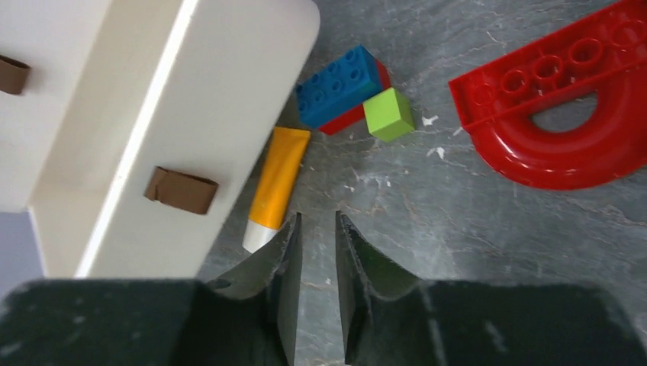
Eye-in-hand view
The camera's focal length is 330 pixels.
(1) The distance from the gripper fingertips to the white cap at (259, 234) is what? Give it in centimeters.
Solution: 15.2
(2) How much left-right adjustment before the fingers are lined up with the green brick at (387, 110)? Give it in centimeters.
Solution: 4.6 to the right
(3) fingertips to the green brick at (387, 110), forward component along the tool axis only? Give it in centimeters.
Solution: 9.8
